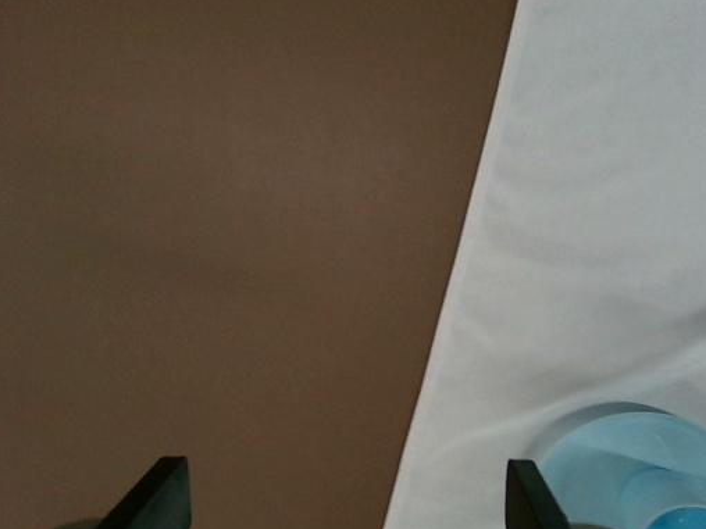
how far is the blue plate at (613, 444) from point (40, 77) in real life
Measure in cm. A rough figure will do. 63
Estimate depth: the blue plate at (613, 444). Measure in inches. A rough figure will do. 17
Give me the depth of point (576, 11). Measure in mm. 421
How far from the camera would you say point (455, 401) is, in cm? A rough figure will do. 47
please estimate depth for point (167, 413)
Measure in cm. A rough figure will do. 54
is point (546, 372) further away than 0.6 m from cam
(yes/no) No.
